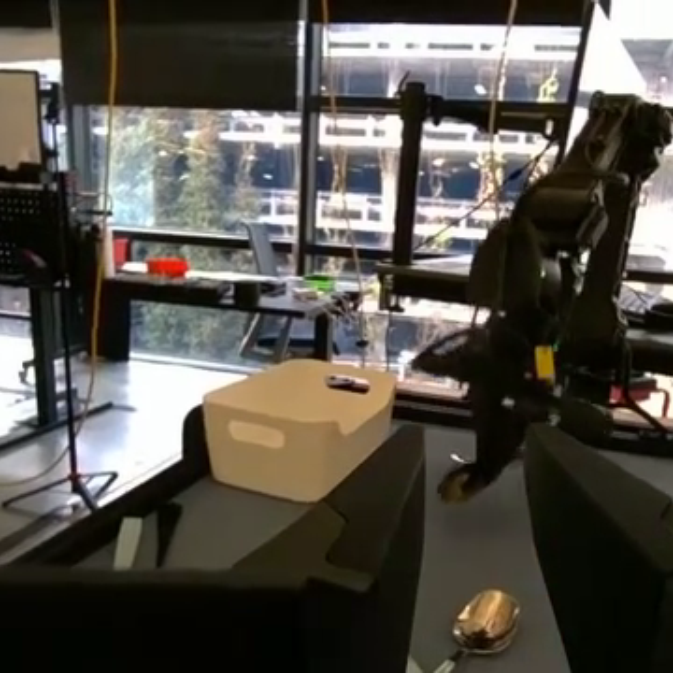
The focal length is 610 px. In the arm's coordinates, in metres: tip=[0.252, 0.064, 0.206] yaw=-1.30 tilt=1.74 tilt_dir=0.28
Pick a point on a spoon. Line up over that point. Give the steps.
Spoon: at (483, 625)
Spot straight below the gripper: below the picture
Offset right in the picture ≈ 0.048 m
Offset up in the picture ≈ 0.234 m
Picture right, in the arm's axes = (cos(yaw), sin(yaw)) = (cos(-1.30), sin(-1.30)) = (0.267, -0.964)
Picture up, in the arm's axes = (-sin(yaw), cos(yaw)) = (0.964, 0.267)
Move = offset right · picture right + offset up · picture up = 0.048 · (0.267, -0.964) + 0.234 · (0.964, 0.267) = (0.238, 0.016) m
New position = tip + move = (0.252, 0.064) + (0.238, 0.016) = (0.490, 0.080) m
Distance to move = √(0.238² + 0.016²) = 0.239 m
Lined up to begin with (within 0.02 m)? 0.239 ≥ 0.02, so no
